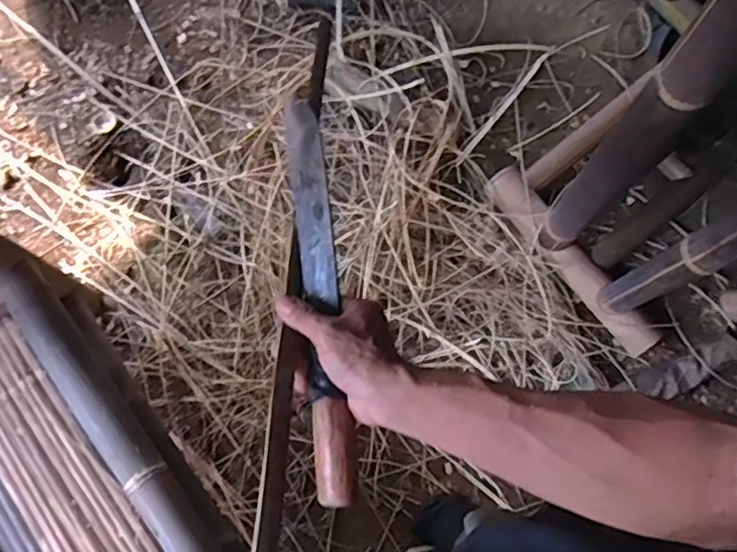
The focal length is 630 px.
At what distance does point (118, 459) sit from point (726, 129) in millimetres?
1347

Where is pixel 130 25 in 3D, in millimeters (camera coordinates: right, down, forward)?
(-569, -601, 1505)

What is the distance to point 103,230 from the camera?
1390 millimetres

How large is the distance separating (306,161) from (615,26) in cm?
119.8

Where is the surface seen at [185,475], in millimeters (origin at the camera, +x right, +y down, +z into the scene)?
(-314, 343, 1078)

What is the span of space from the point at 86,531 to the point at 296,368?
2.141ft

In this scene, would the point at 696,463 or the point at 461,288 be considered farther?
the point at 461,288

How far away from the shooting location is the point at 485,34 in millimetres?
1484

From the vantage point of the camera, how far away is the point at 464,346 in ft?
4.254

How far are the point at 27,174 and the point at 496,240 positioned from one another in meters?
1.065

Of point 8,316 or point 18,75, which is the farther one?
point 18,75

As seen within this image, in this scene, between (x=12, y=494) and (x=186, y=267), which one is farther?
(x=186, y=267)

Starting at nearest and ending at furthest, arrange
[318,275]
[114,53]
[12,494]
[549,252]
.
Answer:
[318,275], [12,494], [549,252], [114,53]

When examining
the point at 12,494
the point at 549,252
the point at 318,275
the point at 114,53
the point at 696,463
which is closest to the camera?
the point at 696,463

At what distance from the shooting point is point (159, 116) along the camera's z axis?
57.27 inches

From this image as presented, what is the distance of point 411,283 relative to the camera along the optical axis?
1310 mm

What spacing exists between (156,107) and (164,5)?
0.266 metres

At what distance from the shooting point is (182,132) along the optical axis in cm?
144.4

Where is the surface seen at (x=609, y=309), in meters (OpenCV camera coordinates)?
(0.483, 0.067, 1.258)

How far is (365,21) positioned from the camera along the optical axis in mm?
1468

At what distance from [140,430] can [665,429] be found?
85.9cm

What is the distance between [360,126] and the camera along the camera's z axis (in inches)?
55.62

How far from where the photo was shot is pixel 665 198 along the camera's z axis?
1.381 meters
